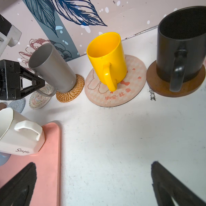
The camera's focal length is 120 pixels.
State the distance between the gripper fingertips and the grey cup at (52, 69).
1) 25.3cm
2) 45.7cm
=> 1
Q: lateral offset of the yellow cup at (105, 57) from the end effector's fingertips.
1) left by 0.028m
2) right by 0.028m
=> 2
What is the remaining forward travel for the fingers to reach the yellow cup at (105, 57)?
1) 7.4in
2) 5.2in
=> 1
